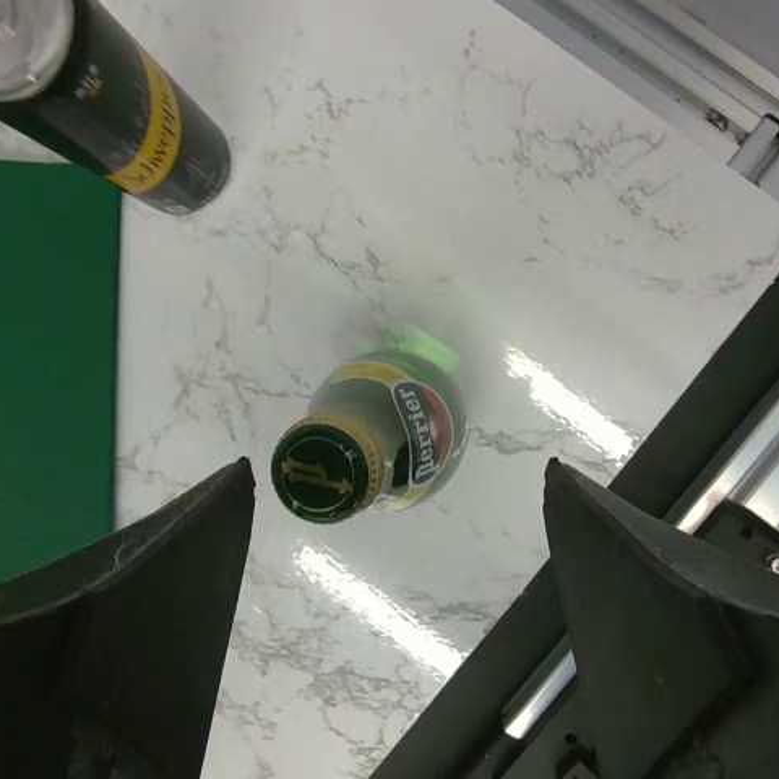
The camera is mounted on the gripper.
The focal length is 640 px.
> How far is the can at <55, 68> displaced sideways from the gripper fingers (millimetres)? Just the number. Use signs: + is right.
-111
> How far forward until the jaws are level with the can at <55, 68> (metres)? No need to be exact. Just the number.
0.13
